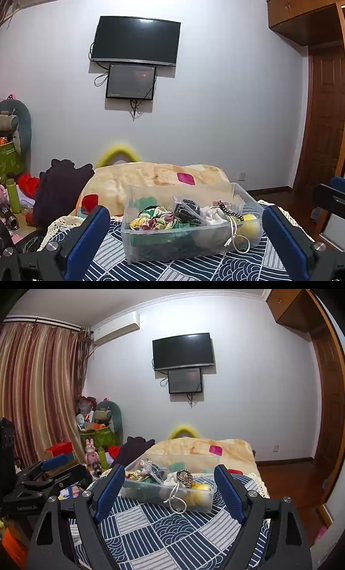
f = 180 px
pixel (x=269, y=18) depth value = 1.65 meters.
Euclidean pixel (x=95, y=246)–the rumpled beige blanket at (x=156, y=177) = 0.75 meters.
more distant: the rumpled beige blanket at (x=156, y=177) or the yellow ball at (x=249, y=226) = The rumpled beige blanket.
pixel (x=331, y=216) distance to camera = 0.94 meters.
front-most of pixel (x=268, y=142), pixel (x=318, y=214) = Pixel (x=318, y=214).
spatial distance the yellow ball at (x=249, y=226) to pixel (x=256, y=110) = 1.79 meters.
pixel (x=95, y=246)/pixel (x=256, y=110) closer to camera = Pixel (x=95, y=246).
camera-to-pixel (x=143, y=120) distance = 1.59 meters.
